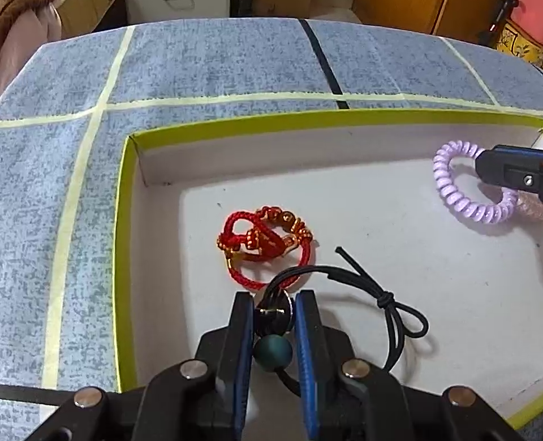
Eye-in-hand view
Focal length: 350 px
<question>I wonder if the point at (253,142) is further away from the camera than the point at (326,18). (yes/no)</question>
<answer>No</answer>
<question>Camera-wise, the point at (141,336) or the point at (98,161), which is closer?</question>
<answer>point at (141,336)</answer>
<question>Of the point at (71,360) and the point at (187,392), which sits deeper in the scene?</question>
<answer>point at (71,360)</answer>
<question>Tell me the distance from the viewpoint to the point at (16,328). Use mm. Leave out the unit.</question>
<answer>114</answer>
